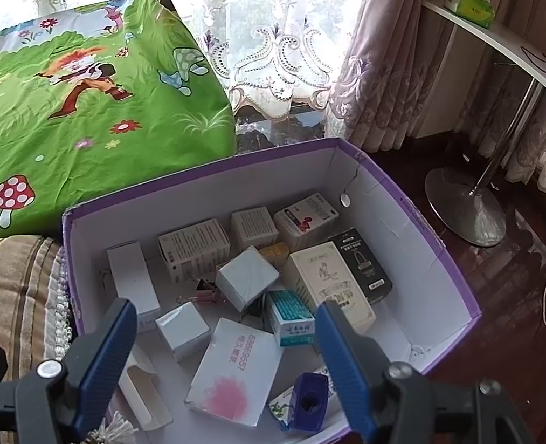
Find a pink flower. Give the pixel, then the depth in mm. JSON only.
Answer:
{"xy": [230, 384], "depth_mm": 260}

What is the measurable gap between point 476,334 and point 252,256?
989mm

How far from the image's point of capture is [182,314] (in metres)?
0.283

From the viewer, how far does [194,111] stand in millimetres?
364

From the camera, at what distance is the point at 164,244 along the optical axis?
33.3 centimetres

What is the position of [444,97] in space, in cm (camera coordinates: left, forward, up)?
(-76.4, 123.6, 52.7)

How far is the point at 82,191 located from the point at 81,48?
0.425 metres

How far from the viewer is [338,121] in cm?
114.5

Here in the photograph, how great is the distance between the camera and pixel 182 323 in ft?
0.912

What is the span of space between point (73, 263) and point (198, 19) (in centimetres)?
79.3

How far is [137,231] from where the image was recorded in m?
0.316

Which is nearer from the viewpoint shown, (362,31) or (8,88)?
(8,88)

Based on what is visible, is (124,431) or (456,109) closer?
(124,431)

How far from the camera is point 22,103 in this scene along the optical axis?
37.3 centimetres

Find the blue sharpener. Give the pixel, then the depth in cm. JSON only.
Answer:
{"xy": [309, 401], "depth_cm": 25.0}

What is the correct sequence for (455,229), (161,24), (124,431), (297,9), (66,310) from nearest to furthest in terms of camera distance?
(124,431), (66,310), (161,24), (297,9), (455,229)

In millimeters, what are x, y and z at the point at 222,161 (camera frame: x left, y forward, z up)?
(48, 310, 58)

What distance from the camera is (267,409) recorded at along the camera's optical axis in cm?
27.2

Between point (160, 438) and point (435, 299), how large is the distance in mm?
290

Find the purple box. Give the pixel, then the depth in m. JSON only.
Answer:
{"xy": [444, 253], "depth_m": 0.280}
